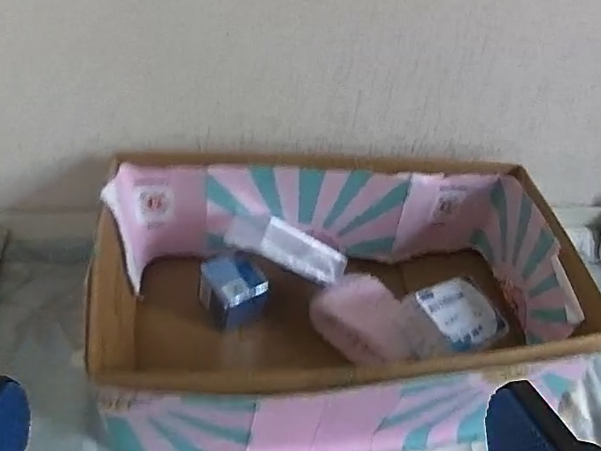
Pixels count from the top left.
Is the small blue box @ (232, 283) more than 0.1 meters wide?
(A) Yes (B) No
B
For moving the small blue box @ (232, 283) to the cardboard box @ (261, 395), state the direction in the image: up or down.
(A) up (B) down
B
